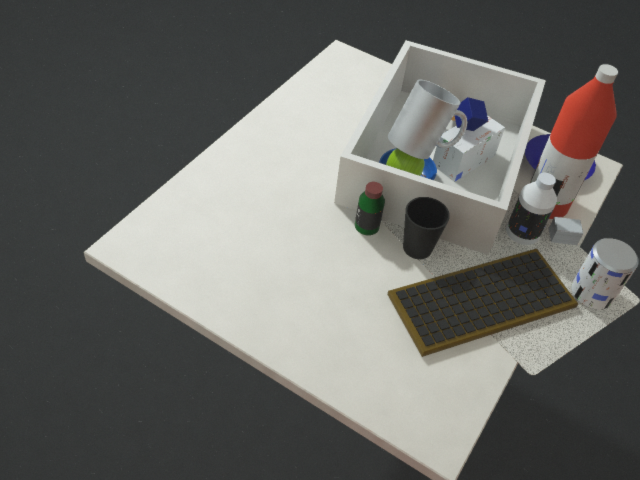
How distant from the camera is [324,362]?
1094 mm

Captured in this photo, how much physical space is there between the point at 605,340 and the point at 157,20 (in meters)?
2.36

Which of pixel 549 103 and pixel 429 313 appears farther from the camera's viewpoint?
pixel 549 103

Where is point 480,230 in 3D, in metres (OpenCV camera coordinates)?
(0.282, -0.017, 1.227)

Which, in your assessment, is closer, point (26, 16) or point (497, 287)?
point (497, 287)

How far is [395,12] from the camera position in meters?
3.43

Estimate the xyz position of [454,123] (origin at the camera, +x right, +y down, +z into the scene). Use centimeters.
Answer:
(28.8, -25.0, 149.5)

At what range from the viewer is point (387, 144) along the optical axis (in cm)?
143.4

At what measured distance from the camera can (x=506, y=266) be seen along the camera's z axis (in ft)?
4.02

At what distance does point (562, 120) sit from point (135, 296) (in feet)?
4.87

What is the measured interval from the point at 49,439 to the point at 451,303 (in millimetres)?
1280

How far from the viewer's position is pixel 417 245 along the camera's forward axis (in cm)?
121.0

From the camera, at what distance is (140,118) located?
109.32 inches

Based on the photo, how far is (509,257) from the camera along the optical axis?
4.084 feet

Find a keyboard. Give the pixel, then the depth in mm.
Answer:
(480, 301), 1172 mm

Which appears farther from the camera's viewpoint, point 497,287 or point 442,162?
point 442,162

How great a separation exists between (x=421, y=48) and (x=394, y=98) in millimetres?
117

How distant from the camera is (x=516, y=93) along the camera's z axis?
1.45 metres
